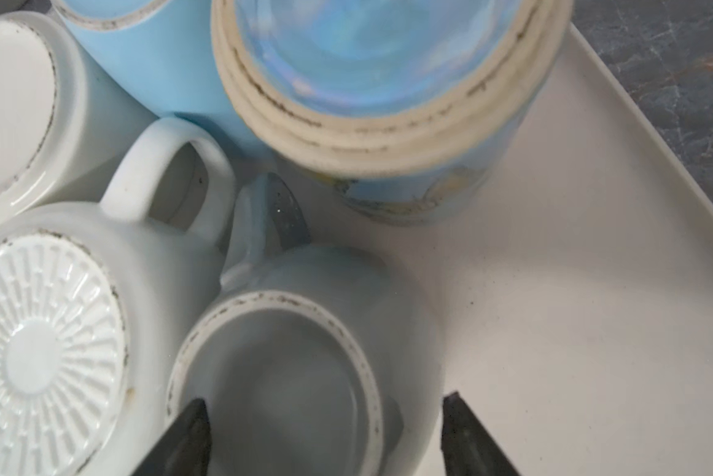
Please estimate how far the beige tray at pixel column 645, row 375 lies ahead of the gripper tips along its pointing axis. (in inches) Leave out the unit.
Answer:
2.0
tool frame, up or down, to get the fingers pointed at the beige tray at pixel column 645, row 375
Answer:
down
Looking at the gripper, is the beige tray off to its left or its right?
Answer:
right
